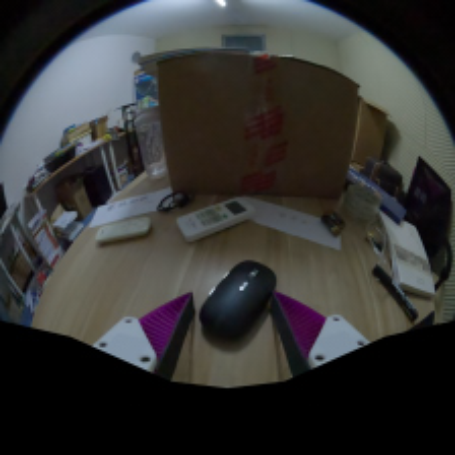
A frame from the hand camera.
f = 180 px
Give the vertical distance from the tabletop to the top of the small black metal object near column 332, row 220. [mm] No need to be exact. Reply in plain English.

It reaches 16 mm.

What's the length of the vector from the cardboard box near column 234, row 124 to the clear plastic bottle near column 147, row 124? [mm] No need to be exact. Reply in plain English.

Roughly 239 mm in a straight line.

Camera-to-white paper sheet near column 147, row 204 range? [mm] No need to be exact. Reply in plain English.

Close to 367 mm.

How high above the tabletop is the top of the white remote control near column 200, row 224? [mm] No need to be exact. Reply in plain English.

Its top is 19 mm up.

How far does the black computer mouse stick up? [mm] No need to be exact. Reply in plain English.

It stands 31 mm high.

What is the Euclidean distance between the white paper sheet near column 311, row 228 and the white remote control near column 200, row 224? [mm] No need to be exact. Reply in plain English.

Approximately 195 mm.

